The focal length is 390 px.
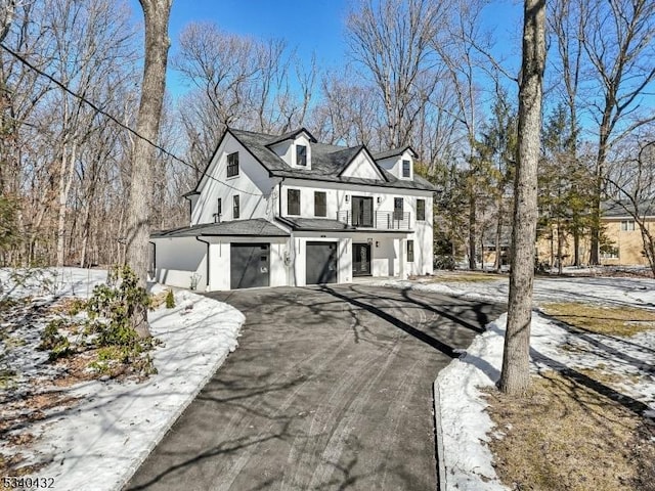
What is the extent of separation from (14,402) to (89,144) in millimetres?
28493

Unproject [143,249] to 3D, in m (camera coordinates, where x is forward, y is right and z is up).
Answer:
(8.38, -3.94, -0.08)

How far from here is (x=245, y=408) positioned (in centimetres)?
550

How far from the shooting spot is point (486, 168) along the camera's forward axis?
26328 millimetres

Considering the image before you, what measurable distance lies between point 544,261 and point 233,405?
3056 centimetres

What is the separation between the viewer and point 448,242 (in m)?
29.7

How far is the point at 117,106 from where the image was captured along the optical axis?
96.1 ft

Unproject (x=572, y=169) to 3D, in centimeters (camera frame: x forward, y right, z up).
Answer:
(1555, 974, 303)

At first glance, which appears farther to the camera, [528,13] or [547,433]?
[528,13]

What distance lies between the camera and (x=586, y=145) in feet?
73.5

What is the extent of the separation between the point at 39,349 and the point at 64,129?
69.4 feet

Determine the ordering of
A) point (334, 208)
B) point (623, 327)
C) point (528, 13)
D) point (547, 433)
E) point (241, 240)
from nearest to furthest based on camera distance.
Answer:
point (547, 433) < point (528, 13) < point (623, 327) < point (241, 240) < point (334, 208)

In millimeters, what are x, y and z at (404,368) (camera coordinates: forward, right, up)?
(7180, 1418, -2263)

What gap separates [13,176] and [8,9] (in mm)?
5718

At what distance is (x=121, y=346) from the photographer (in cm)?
714

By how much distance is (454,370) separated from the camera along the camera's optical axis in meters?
6.97

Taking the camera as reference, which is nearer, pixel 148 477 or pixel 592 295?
pixel 148 477

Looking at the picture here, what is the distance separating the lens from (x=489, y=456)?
435 cm

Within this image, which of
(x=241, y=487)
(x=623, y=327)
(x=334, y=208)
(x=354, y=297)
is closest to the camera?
(x=241, y=487)

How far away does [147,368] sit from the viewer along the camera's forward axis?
6457 millimetres

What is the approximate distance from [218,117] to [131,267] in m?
27.9

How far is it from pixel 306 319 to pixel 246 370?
4.04 m
